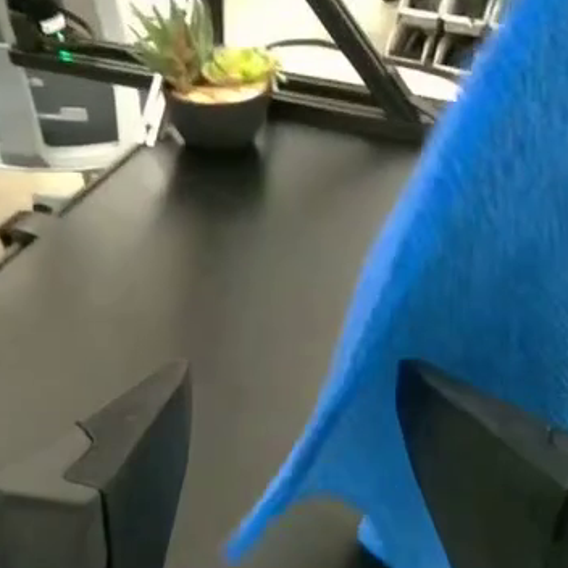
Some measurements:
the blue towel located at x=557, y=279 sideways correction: right 49 millimeters
